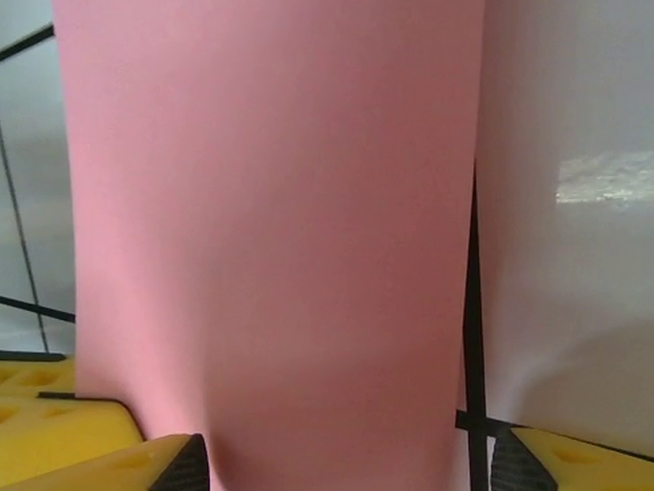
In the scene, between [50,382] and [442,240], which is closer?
[442,240]

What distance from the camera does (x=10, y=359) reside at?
0.15m

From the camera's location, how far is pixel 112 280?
0.390ft

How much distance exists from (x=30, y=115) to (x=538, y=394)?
19.3 centimetres

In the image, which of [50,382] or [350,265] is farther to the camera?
[50,382]

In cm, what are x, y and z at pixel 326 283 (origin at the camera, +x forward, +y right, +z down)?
(9.8, 0.0, 0.7)

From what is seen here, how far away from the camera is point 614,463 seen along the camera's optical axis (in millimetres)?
72

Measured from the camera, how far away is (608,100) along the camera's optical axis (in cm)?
7.6

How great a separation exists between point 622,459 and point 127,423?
101 mm

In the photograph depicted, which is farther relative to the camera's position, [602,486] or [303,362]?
[303,362]

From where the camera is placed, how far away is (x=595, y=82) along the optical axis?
77mm

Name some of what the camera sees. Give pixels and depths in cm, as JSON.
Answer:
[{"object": "bulging paper", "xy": [273, 203], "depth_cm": 9.9}]

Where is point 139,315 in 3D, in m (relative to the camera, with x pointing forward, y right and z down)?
(0.117, -0.041, 0.015)

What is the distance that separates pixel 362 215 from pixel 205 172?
3.2 cm

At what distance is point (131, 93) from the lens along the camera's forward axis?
0.11 meters

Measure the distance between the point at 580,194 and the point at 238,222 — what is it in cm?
6.0

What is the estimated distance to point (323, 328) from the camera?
100mm

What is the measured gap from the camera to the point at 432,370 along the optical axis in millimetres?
98
